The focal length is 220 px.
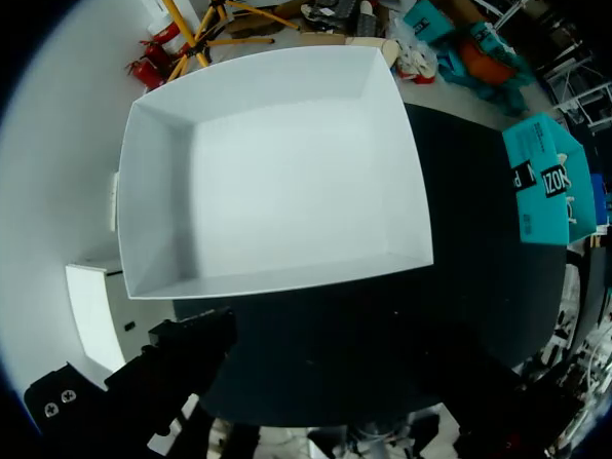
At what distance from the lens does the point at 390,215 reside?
0.307m

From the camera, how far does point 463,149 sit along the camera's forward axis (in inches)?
13.48

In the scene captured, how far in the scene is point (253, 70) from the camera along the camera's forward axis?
23.9 cm

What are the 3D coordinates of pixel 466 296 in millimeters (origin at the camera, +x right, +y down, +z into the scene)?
(325, 133, 336)

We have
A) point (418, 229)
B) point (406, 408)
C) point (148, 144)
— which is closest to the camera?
point (418, 229)

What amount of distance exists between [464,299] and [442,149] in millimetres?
304

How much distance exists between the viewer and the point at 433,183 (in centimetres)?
34.3

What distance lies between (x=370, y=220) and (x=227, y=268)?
0.247 meters

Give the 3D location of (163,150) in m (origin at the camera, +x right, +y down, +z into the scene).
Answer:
(-0.257, -0.144, 0.312)

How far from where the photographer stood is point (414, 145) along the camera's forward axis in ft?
0.666

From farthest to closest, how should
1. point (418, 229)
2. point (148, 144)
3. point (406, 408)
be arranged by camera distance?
1. point (406, 408)
2. point (148, 144)
3. point (418, 229)

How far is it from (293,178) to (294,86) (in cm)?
15.5

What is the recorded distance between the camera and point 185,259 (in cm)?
34.3

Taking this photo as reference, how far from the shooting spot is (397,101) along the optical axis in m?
0.211

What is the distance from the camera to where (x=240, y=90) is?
0.925ft

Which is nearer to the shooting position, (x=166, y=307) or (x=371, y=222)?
(x=371, y=222)

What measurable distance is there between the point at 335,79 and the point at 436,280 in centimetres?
38.9

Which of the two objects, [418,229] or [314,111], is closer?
[418,229]

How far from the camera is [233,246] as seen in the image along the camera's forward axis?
1.122ft

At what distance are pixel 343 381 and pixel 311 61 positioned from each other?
53.8 cm

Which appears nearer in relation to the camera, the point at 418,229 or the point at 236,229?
the point at 418,229

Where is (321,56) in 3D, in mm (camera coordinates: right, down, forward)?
(20, -236, 227)

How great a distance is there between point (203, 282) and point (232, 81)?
1.011ft
